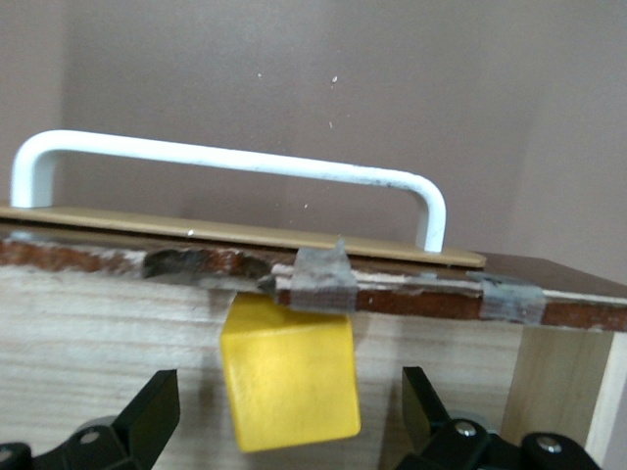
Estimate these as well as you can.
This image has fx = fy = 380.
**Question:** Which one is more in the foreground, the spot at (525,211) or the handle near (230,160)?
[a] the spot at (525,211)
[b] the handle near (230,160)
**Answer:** b

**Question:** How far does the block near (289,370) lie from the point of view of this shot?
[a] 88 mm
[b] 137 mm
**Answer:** b

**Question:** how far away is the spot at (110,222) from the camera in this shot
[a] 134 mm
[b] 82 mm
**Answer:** a

